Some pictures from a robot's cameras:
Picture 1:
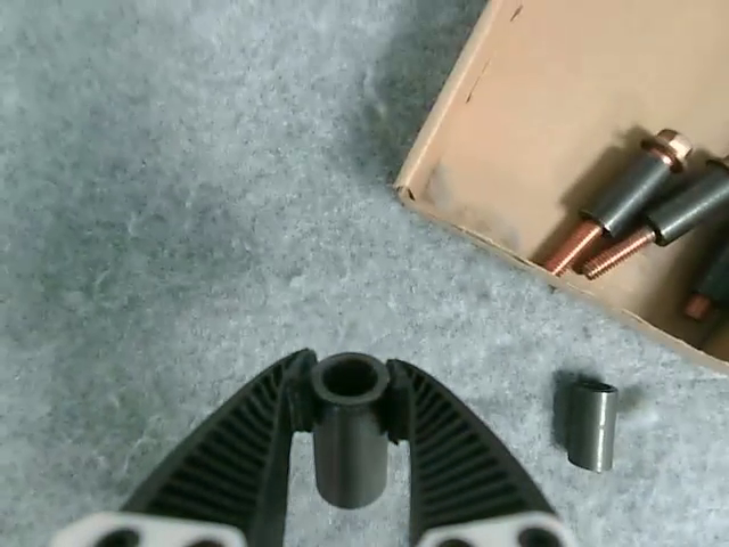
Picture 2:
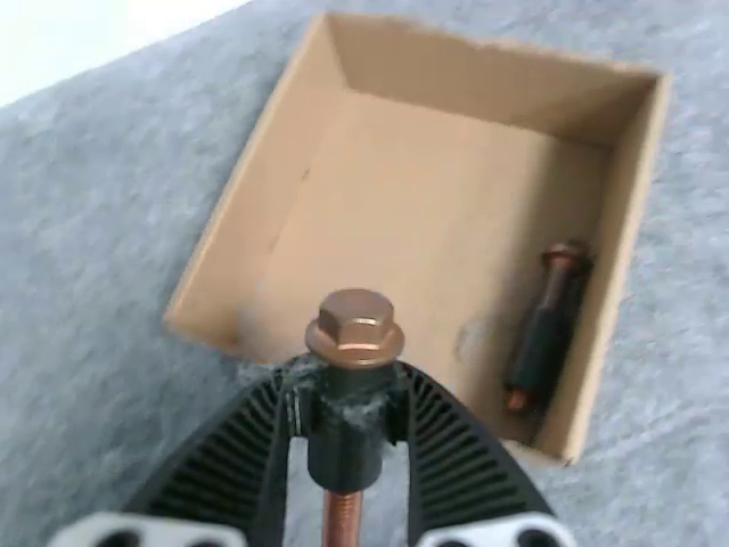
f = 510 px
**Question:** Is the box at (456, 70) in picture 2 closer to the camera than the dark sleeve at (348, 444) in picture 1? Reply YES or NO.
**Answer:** NO.

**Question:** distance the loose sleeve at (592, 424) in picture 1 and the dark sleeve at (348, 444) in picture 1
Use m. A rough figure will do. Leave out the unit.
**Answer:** 0.14

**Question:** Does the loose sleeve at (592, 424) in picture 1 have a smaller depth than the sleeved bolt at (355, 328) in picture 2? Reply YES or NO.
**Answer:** NO.

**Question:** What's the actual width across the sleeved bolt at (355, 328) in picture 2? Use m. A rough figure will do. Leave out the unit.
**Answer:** 0.02

